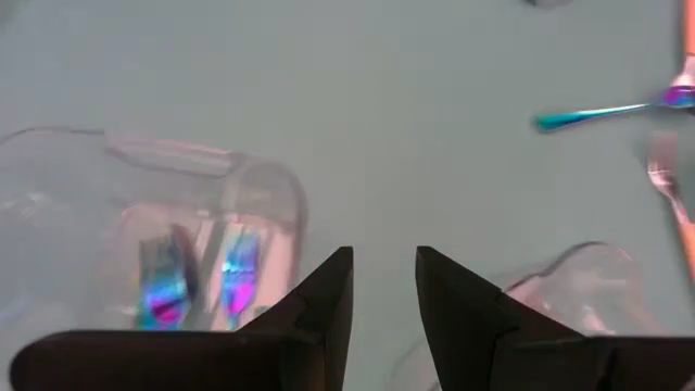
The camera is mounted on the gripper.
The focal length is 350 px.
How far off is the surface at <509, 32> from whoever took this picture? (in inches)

14.8 in.

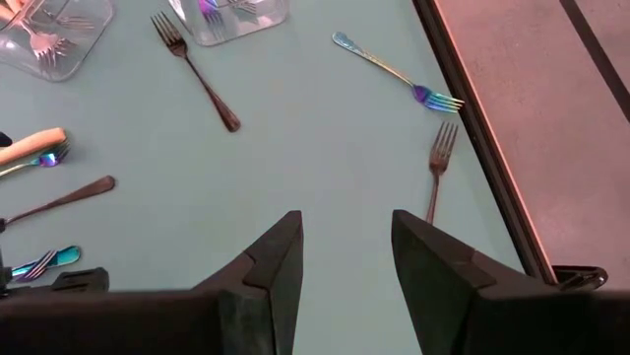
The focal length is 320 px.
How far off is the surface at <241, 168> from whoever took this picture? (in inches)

16.3 in.

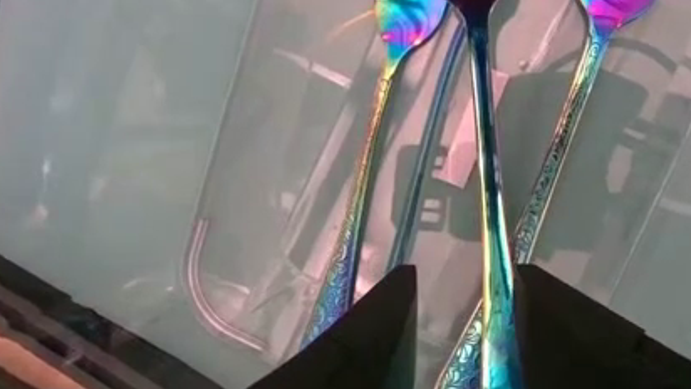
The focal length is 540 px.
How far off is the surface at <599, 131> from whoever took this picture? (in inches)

6.4 in.

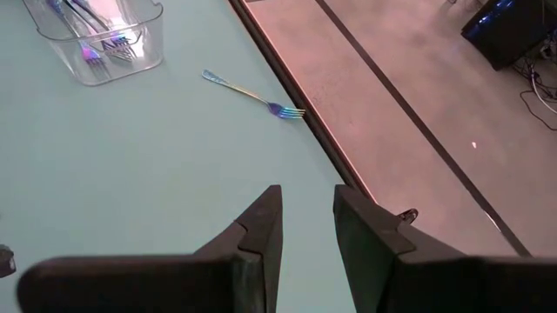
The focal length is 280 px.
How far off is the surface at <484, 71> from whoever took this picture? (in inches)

85.8 in.

